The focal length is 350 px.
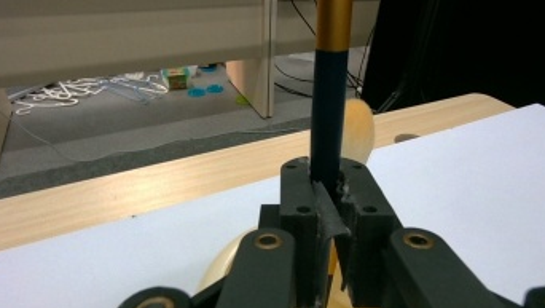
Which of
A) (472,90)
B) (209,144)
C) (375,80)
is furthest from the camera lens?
(209,144)

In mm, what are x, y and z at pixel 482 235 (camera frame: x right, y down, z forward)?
(186, 72, 293)

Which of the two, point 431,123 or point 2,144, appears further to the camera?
point 2,144

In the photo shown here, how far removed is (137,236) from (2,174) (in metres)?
1.47

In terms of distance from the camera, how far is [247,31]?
5.062 feet

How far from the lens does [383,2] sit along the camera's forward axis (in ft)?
4.17

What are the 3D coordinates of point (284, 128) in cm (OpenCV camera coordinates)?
(6.3, -12.8, 175.5)

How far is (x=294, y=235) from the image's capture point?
7.9cm

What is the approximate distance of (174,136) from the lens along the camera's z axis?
167.2 centimetres

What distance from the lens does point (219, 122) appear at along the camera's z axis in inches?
70.37

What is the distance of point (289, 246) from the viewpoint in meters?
0.07

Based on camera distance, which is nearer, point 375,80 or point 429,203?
point 429,203

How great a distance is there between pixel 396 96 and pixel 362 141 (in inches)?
55.24

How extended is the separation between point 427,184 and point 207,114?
5.265 feet

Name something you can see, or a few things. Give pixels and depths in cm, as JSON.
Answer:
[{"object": "gold ferrule", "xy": [335, 11], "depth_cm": 8.2}]

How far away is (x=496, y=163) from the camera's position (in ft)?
1.26

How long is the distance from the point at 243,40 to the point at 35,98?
122.4 centimetres

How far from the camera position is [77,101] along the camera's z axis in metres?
1.93
